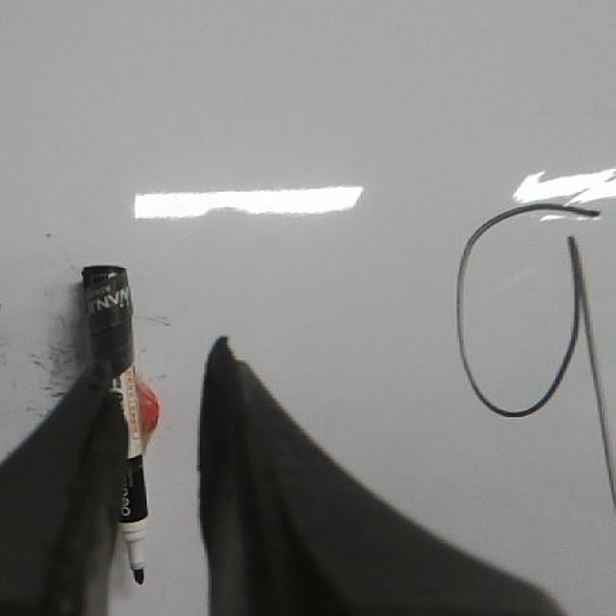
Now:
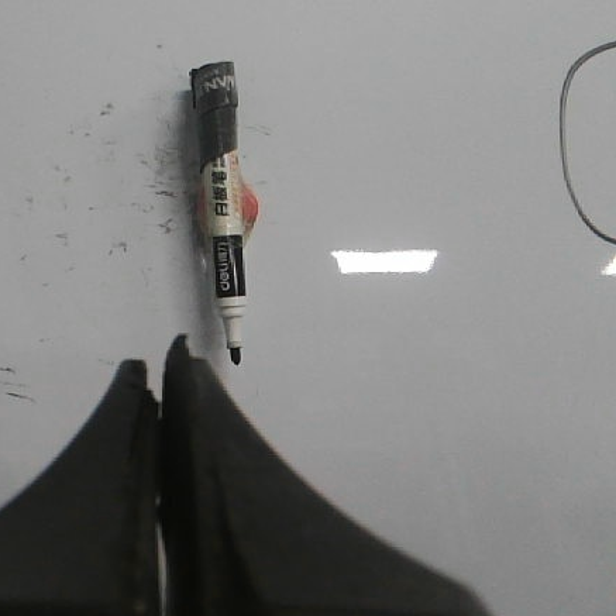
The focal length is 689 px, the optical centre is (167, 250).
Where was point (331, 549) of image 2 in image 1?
on the gripper
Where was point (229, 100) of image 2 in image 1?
[122, 319]
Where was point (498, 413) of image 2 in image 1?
hidden
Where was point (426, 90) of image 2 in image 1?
[327, 271]
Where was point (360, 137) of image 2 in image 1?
[261, 322]
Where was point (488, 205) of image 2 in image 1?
[387, 385]
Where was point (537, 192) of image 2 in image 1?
[434, 370]
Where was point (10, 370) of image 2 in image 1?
out of view
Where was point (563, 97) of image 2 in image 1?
[461, 272]
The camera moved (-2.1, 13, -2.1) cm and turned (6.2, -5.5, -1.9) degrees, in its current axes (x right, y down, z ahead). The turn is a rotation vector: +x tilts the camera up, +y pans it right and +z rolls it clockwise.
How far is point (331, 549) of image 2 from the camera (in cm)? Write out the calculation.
Same point in image 1: it moves with the camera, so can't triangulate
Depth ~ 6.3 cm
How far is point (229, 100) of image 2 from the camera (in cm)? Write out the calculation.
Same point in image 1: (122, 319)
Lens distortion: small
Corrected for the turn = (122, 319) rotated by (-6.2, 5.5, 1.9) degrees = (185, 395)
Disparity in y = 395 - 100 = 295 px
Pixels from centre = 395 - 250 = 145 px
Depth = (focal length * move down - pixels from centre * move ahead) / disparity = (689 * 13 - 145 * (-2.1)) / 295 = (8957 - (-304.5)) / 295 = 9261.5 / 295 = 31.4 cm
